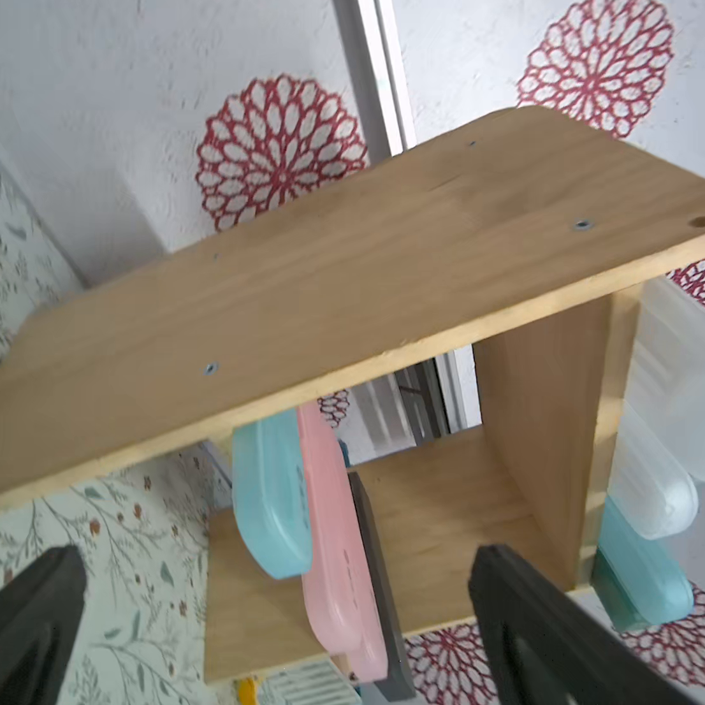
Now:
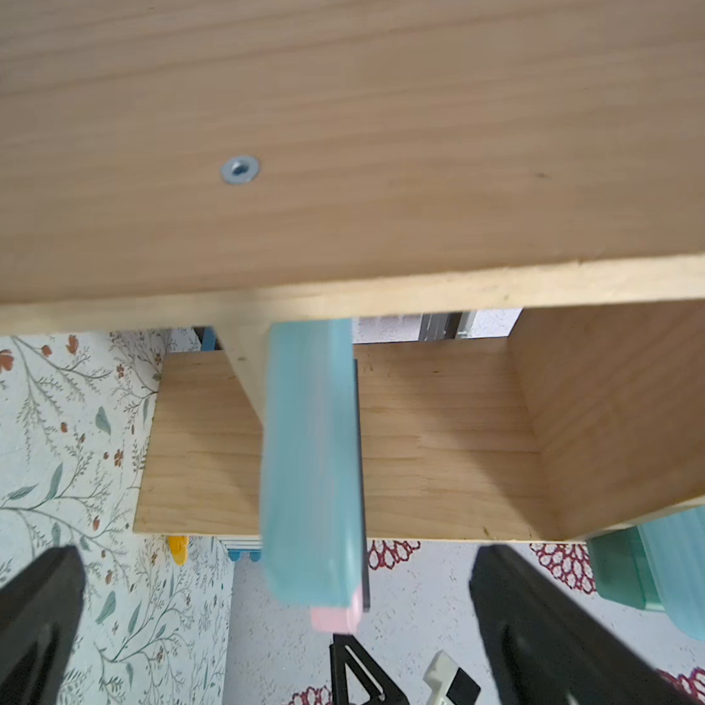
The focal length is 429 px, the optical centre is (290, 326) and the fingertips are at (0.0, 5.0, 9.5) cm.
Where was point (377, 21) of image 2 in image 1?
[267, 285]
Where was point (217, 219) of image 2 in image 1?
[201, 393]
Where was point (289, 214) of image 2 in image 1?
[230, 383]
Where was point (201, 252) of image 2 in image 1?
[194, 409]
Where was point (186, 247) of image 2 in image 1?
[188, 409]
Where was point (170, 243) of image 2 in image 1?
[182, 409]
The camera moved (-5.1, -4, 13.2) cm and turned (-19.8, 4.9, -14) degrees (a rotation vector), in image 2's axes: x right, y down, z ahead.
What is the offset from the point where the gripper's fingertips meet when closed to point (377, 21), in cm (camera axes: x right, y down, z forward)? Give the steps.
Match in image 1: (267, 285)
Lens distortion: small
Without the rotation = (267, 285) rotated by (19.8, -4.9, 14) degrees = (257, 114)
Shift in x = 257 - 377 = -120 px
Pixels from centre = 257 - 290 = -33 px
Depth = (focal length * move right - pixels from centre * move ahead) / shift = (429 * (-5.1) - (-33) * 13.2) / (-120) = (-2187.9 - (-435.6)) / (-120) = -1752.3 / (-120) = 14.6 cm
Right of the camera: about 3.0 cm
Down from the camera: about -9.7 cm
From the fingertips = (right, down, depth) - fingertips = (3.0, -9.7, 14.6) - (0.0, 5.0, 9.5) = (3.0, -14.7, 5.1) cm
Between the fingers? no
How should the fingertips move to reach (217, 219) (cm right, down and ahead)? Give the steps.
Match in image 1: (201, 393)
Lens distortion: small
Without the rotation = (201, 393) rotated by (19.8, -4.9, 14) degrees = (165, 215)
Shift in x = 165 - 217 = -52 px
Pixels from centre = 165 - 290 = -125 px
Depth = (focal length * move right - pixels from centre * move ahead) / shift = (429 * (-5.1) - (-125) * 13.2) / (-52) = (-2187.9 - (-1650)) / (-52) = -537.9 / (-52) = 10.3 cm
Right of the camera: about -1.8 cm
Down from the camera: about -2.4 cm
From the fingertips = (right, down, depth) - fingertips = (-1.8, -2.4, 10.3) - (0.0, 5.0, 9.5) = (-1.8, -7.4, 0.8) cm
Between the fingers? no
